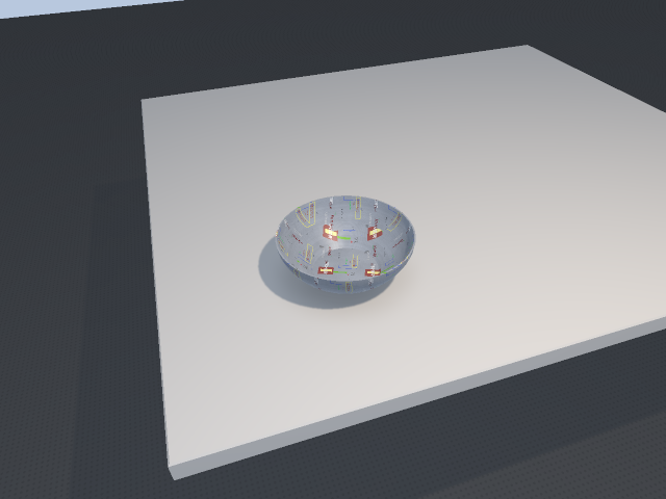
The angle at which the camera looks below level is 39°.
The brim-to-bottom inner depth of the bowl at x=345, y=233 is 5.9 centimeters.
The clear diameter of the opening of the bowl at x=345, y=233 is 17.4 centimeters.
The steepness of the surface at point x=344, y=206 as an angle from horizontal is 68°.
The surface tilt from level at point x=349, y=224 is 49°.
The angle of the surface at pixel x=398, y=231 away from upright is 31°.
